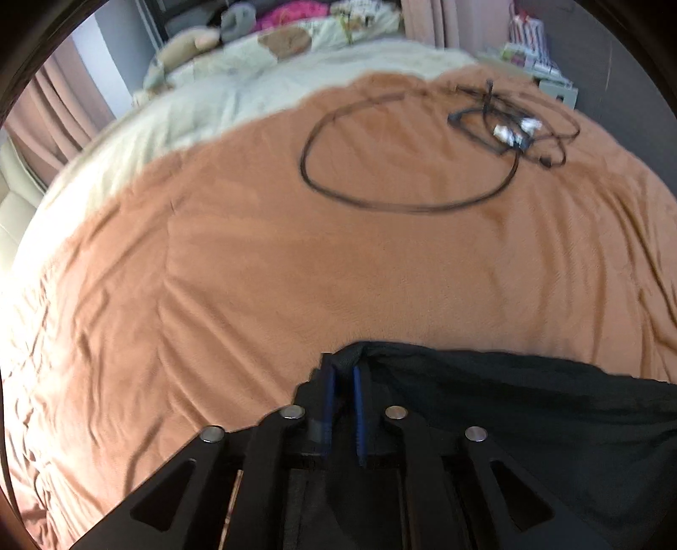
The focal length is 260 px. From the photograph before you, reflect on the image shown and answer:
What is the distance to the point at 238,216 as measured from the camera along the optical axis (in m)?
0.20

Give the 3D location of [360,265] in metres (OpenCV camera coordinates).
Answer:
(0.013, -0.016, 0.153)

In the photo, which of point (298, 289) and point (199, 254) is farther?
point (199, 254)

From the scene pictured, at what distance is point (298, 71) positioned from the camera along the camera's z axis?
48.4 centimetres

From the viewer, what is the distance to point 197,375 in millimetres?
139

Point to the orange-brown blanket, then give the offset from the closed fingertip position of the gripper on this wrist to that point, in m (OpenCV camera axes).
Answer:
(338,275), offset (0.000, -0.045, 0.022)

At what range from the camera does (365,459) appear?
61 mm

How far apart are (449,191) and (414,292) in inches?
3.53

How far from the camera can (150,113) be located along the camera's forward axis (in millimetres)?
327

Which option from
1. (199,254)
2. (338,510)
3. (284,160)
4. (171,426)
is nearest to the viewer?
(338,510)

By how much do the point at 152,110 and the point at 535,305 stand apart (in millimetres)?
675

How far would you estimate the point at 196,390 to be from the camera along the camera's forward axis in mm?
135

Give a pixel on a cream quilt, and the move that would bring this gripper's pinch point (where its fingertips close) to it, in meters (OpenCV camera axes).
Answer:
(253, 85), offset (-0.217, -0.563, 0.347)

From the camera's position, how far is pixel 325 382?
0.09 m

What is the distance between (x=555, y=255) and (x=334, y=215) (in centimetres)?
15.9

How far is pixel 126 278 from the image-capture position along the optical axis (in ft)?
0.66

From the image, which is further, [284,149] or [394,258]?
[284,149]

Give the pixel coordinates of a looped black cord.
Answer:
(402,160)

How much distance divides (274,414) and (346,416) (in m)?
0.05

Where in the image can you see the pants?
(528, 406)

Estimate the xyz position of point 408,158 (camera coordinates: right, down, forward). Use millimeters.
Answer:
(59, -113, 194)
